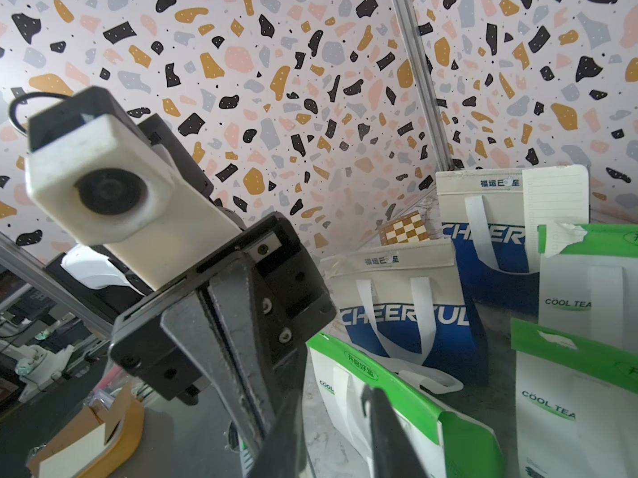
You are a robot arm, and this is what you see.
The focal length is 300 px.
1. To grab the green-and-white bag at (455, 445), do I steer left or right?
Right, no doubt.
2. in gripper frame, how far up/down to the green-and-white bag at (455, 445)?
It's 18.9 centimeters down.
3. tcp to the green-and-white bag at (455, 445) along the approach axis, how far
Roughly 10.0 centimeters.
